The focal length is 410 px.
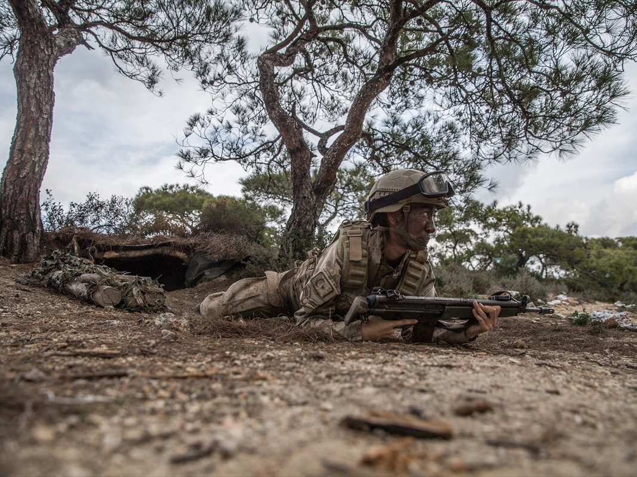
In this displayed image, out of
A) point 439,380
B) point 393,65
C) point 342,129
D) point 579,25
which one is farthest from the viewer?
point 342,129

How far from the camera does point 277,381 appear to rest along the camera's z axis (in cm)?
148

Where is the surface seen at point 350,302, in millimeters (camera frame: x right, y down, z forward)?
(238, 478, 3059)

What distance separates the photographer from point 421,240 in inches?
121

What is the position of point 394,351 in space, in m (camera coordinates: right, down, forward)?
(0.44, 0.65, 2.34)

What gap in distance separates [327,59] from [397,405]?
24.7 feet

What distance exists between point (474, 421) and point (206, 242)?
6422 mm

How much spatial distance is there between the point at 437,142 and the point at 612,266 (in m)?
13.5

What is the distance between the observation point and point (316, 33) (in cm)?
675

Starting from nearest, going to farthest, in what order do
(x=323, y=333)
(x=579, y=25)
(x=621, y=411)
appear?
(x=621, y=411) → (x=323, y=333) → (x=579, y=25)

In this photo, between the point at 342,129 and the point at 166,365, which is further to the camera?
the point at 342,129

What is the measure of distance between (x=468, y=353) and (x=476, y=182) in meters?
4.97

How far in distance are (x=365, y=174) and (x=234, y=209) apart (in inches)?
136

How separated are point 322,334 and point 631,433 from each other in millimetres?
1836

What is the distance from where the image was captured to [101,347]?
80.3 inches

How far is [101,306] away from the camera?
13.6 ft

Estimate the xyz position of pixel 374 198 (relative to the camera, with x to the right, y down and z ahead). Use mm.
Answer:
(440, -317, 3239)

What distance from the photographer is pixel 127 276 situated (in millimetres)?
4765

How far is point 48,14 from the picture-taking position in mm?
6517

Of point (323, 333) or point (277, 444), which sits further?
point (323, 333)

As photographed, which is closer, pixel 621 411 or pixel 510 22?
pixel 621 411

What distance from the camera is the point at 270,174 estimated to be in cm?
851

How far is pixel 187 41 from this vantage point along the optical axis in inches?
270
